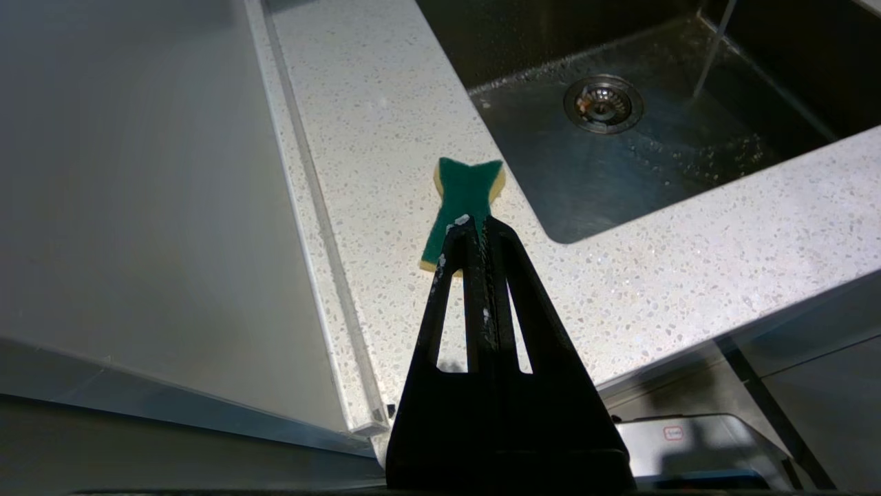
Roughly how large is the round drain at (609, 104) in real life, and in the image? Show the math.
Physical span ~ 11.8 cm
Edges: (564, 104), (643, 104)
Span in pixels = 643 - 564 = 79 px
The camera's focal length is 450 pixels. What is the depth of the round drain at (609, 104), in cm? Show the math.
Depth = focal length * physical span / span in pixels = 450 * 11.8 / 79 = 67.2 cm
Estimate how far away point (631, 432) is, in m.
0.862
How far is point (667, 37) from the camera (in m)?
0.735
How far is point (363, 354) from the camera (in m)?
0.291
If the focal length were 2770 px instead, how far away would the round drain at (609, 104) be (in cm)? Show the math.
Depth = focal length * physical span / span in pixels = 2770 * 11.8 / 79 = 413.7 cm
